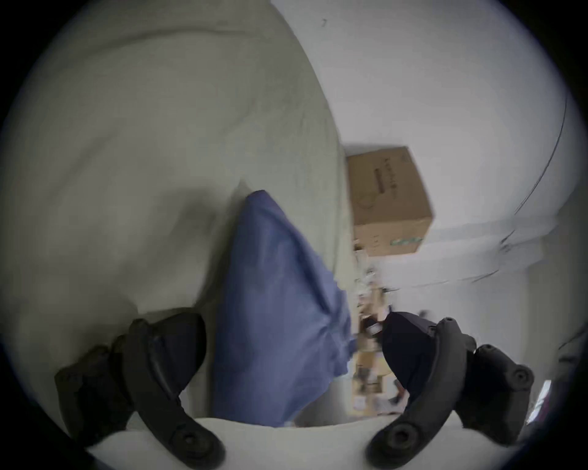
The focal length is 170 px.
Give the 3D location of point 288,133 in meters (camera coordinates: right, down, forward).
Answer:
(-0.009, -0.146, 0.220)

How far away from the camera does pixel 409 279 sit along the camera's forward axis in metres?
2.152

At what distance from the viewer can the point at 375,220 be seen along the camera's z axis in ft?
2.917

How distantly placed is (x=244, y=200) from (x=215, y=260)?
0.171 ft

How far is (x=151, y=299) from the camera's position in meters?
0.058

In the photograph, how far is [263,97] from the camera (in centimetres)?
16.5

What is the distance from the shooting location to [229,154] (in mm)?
114

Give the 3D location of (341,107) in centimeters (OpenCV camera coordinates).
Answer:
(28.3, -77.7, 84.1)

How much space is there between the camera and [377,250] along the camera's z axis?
1.166 meters

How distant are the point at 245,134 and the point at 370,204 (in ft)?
3.125

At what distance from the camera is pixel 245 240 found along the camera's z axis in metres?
0.111

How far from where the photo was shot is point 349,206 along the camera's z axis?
982mm

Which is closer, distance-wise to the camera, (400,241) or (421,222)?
(421,222)

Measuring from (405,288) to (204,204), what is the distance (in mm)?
2981

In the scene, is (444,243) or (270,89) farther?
(444,243)

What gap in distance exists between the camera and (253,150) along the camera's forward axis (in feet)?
0.469

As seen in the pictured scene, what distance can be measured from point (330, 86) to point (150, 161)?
1076mm

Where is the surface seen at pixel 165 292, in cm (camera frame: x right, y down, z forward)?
(-6.1, 2.7, 6.5)

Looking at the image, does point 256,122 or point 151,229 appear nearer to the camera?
point 151,229

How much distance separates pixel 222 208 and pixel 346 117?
1142 mm

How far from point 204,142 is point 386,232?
40.87 inches

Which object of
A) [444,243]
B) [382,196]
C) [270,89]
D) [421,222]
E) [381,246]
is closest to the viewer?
[270,89]

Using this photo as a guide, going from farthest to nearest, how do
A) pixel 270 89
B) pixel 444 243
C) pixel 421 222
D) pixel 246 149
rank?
pixel 444 243
pixel 421 222
pixel 270 89
pixel 246 149
